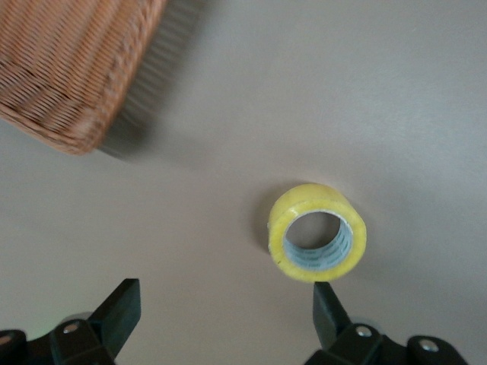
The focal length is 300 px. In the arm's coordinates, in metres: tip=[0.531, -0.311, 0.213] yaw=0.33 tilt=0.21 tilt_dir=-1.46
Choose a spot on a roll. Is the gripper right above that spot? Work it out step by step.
Roll: pixel (323, 264)
Spot straight below the gripper: (245, 185)
Gap right in the image ≈ 0.097 m
Gap up in the image ≈ -0.093 m
Image right, in the arm's axes = (cos(yaw), sin(yaw)) = (cos(0.33), sin(0.33)) = (0.946, 0.324)
Image up, in the arm's axes = (-sin(yaw), cos(yaw)) = (-0.324, 0.946)
Move = gap right × image right + gap up × image up = 0.097 × (0.946, 0.324) + (-0.093) × (-0.324, 0.946) = (0.122, -0.057) m
Target = tip + move = (0.531, -0.311) + (0.122, -0.057) = (0.653, -0.368) m
Distance to move = √(0.122² + (-0.057)²) = 0.135 m
Lined up (within 0.02 m)? 0.135 ≥ 0.02, so no
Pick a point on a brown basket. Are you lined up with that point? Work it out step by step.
Brown basket: pixel (71, 53)
Spot straight below the gripper: (245, 185)
Gap right in the image ≈ -0.193 m
Gap up in the image ≈ 0.160 m
Image right, in the arm's axes = (cos(yaw), sin(yaw)) = (cos(0.33), sin(0.33)) = (0.946, 0.324)
Image up, in the arm's axes = (-sin(yaw), cos(yaw)) = (-0.324, 0.946)
Move = gap right × image right + gap up × image up = -0.193 × (0.946, 0.324) + 0.160 × (-0.324, 0.946) = (-0.234, 0.089) m
Target = tip + move = (0.531, -0.311) + (-0.234, 0.089) = (0.297, -0.222) m
Distance to move = √((-0.234)² + 0.089²) = 0.250 m
Lined up (within 0.02 m)? 0.250 ≥ 0.02, so no
